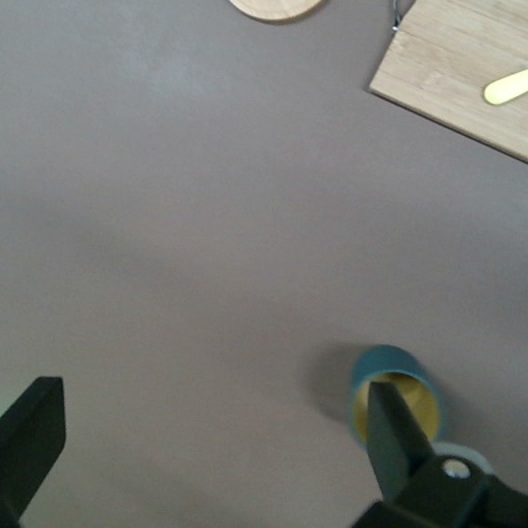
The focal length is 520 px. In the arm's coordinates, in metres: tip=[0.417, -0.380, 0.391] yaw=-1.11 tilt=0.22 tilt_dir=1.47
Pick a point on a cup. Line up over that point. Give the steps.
Cup: pixel (423, 406)
Going straight down, the gripper lands at: (310, 280)
Error right in the image: about 0.106 m
Error up in the image: about -0.110 m
Image right, in the arm's axes = (cos(yaw), sin(yaw)) = (cos(-1.11), sin(-1.11)) = (0.445, -0.896)
Image up, in the arm's axes = (-sin(yaw), cos(yaw)) = (0.896, 0.445)
Move = error right * image right + error up * image up = 0.106 * (0.445, -0.896) + (-0.110) * (0.896, 0.445) = (-0.051, -0.144) m
Target = tip + move = (0.417, -0.380) + (-0.051, -0.144) = (0.366, -0.524) m
Distance to move = sqrt((-0.051)^2 + (-0.144)^2) = 0.153 m
Lined up before the move (within 0.02 m)? 0.153 >= 0.02, so no
